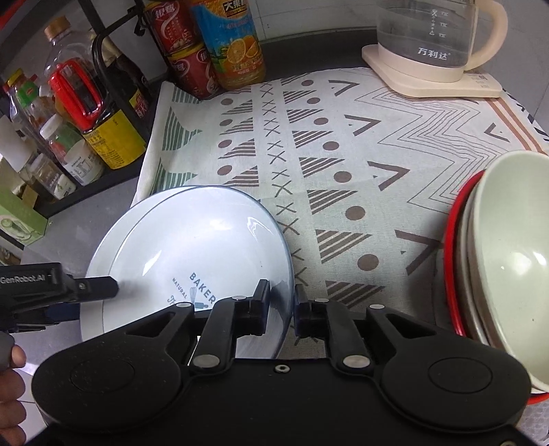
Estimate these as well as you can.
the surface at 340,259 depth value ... 20.2cm
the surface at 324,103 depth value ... 29.8cm
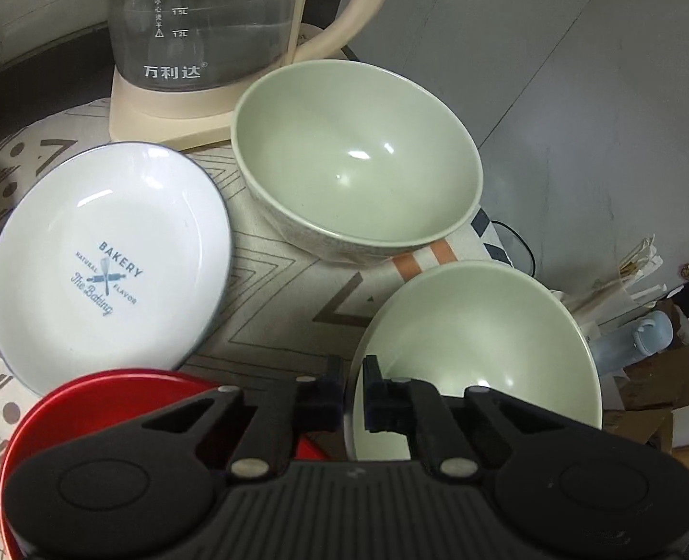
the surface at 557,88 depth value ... 60.2cm
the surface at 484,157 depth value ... 88.7cm
